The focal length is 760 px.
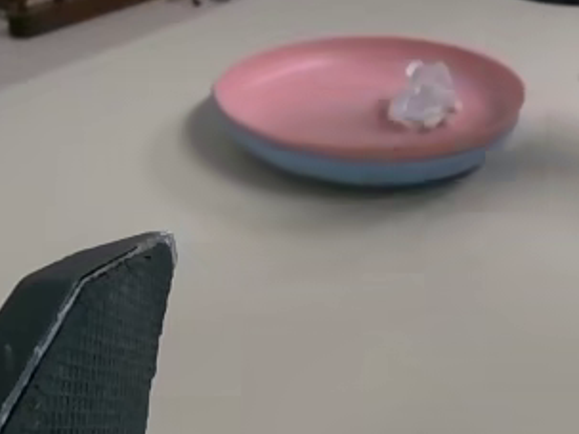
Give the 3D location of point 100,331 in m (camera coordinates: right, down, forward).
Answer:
(-0.020, 0.012, 0.081)

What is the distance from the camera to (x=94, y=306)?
0.264 feet

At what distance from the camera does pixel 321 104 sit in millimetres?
494

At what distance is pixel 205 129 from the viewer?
0.484 meters

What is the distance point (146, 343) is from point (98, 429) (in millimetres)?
17

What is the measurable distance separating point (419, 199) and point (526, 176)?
0.070m

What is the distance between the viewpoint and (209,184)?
1.391ft

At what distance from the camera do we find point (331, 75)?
1.725 ft

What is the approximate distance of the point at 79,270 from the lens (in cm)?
8.2

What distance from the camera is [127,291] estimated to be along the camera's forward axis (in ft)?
0.295

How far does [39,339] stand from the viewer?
0.233 ft

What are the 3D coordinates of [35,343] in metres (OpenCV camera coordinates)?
(-0.023, 0.011, 0.071)

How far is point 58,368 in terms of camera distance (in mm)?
72

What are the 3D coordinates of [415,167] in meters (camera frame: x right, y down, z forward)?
(0.066, -0.026, 0.389)
